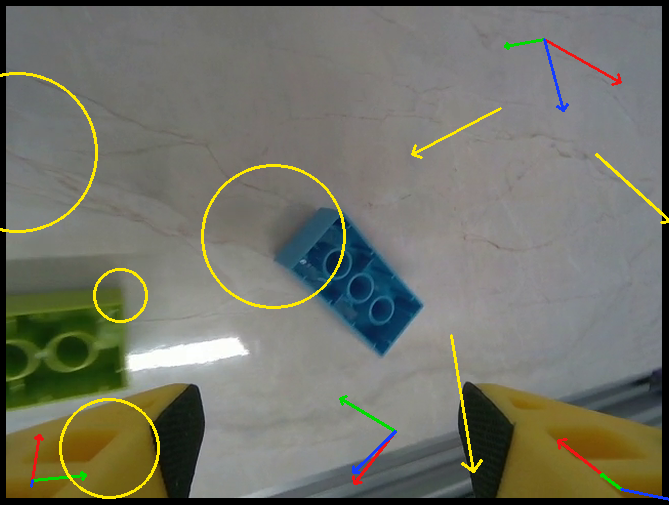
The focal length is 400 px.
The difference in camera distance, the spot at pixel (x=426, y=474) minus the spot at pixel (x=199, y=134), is 9.2 cm.
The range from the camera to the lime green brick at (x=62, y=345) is 12.9 cm.
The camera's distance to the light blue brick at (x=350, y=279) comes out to 16.6 cm.
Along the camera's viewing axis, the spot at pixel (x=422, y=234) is 20.8 cm out.
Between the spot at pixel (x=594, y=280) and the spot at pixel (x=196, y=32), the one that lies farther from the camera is the spot at pixel (x=594, y=280).
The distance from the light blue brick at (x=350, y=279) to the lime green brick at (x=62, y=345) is 10.4 cm.
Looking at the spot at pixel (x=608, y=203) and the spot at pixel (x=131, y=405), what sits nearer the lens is the spot at pixel (x=131, y=405).
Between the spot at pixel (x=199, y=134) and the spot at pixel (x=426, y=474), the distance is 23.0 cm.
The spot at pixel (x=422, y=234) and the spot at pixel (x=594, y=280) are 16.4 cm apart.
